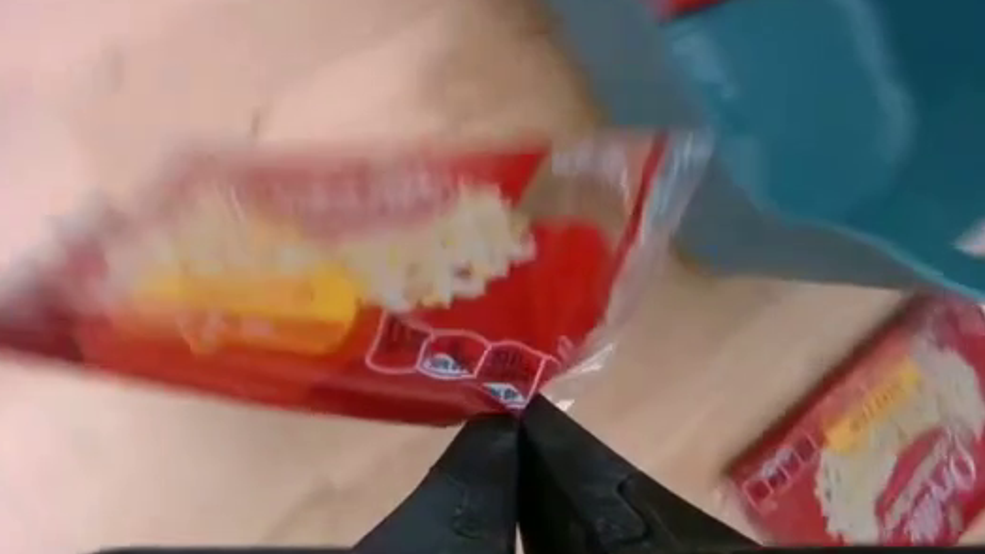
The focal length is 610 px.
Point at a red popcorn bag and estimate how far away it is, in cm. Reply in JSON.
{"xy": [886, 462], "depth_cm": 27.9}
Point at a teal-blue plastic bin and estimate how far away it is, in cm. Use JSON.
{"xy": [869, 83], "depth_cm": 29.5}
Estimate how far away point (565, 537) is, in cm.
7.3
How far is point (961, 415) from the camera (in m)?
0.29
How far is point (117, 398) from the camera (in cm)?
21.6
